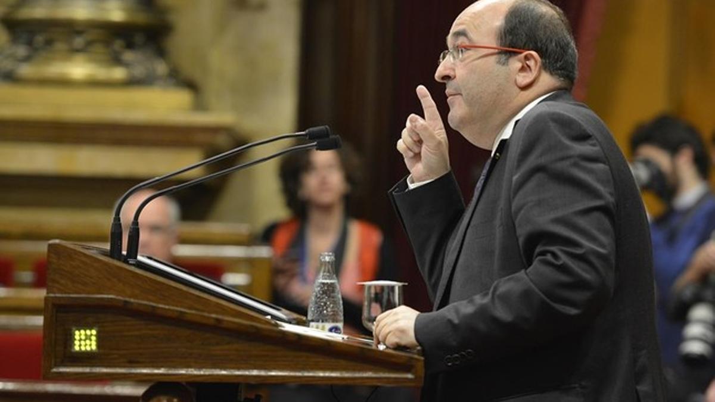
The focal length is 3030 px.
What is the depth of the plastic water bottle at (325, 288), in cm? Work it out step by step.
Edges: (325, 252), (325, 331)
Actual size across the view: about 14.6 cm
Size in the image = 331 - 252 = 79 px
Depth = focal length * actual size / size in the image = 3030 * 14.6 / 79 = 560.0 cm
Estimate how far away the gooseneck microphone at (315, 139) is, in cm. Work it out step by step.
Edges: (109, 249), (328, 127)
Actual size across the view: about 44.6 cm
Size in the image = sqrt((328 - 109)^2 + (249 - 127)^2) = 251 px
Depth = focal length * actual size / size in the image = 3030 * 44.6 / 251 = 538.4 cm
